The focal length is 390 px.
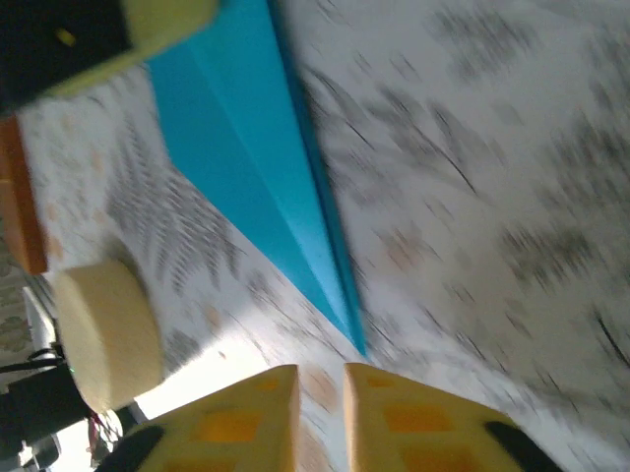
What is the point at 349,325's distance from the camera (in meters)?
0.125

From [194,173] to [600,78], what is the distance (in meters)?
0.151

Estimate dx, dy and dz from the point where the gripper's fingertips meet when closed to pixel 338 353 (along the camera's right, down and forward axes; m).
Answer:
(0.006, 0.006, 0.044)

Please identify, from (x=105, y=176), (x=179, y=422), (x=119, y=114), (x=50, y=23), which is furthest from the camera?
(x=105, y=176)

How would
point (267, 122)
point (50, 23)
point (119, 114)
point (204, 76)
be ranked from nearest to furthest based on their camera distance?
point (50, 23)
point (267, 122)
point (204, 76)
point (119, 114)

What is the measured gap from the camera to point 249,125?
0.468ft

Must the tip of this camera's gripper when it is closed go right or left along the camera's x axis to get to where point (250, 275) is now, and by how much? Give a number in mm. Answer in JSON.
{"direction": "left", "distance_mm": 30}

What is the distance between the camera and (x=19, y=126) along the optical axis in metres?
0.404

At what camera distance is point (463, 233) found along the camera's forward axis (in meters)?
0.096

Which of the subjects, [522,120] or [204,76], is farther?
[204,76]

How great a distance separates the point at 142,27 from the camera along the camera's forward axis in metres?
0.104

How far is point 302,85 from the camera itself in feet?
0.403

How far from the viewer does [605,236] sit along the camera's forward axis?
3.00 inches

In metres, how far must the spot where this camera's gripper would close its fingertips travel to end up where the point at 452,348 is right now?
0.038

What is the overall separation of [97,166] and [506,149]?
26.8 centimetres

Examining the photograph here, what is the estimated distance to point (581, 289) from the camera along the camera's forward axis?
0.266ft

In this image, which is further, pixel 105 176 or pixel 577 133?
pixel 105 176

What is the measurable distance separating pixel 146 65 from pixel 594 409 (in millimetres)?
220

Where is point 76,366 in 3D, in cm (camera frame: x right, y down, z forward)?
(-17.6, 9.5, 27.6)

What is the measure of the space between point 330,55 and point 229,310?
4.75 inches

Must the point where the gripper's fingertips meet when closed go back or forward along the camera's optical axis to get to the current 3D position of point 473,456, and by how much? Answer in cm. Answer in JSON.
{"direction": "back", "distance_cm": 3.7}

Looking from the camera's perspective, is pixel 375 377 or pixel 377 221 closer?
pixel 375 377

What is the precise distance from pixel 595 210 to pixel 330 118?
0.241 ft

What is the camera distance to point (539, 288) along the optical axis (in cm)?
8.7

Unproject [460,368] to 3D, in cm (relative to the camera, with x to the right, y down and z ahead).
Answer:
(3.9, 3.6, 10.5)

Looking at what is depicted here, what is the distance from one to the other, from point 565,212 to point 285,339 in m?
0.111

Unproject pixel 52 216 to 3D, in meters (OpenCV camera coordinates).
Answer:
(-0.269, -0.019, 0.385)
